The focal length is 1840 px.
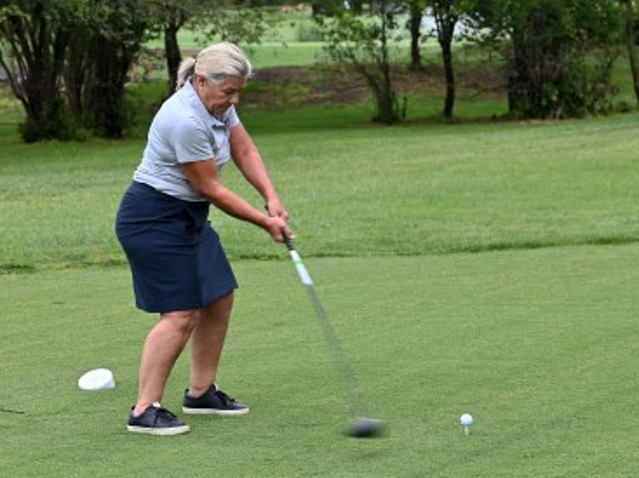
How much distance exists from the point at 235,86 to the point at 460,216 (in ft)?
38.2

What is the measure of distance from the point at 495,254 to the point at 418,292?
117 inches

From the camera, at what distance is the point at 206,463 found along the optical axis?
23.8ft

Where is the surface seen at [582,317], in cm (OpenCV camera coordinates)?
(158, 47, 1101)

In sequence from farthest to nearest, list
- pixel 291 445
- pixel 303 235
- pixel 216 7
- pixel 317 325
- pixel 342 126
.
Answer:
pixel 342 126 → pixel 216 7 → pixel 303 235 → pixel 317 325 → pixel 291 445

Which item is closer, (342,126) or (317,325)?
(317,325)

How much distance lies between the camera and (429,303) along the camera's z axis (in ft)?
39.4

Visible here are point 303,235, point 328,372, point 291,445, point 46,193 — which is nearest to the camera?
point 291,445

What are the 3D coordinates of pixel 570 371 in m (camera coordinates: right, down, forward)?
(1.25, 0.66, 9.10)

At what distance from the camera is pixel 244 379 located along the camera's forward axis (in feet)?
30.1

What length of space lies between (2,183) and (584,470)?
19.6 metres

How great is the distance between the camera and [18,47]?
38206 mm

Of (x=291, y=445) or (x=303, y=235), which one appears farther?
(x=303, y=235)

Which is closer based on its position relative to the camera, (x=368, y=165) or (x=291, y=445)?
(x=291, y=445)

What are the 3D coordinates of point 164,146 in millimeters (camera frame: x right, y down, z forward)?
(-663, -395, 7879)

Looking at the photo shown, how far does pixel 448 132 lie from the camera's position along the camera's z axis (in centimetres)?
3649

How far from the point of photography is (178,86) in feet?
26.2

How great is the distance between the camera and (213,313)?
27.3 feet

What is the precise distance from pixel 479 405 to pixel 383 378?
924mm

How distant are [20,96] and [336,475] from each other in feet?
102

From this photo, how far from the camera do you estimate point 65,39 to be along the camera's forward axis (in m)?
37.2

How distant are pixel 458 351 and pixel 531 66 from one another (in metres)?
30.9

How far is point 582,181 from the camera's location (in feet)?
75.6
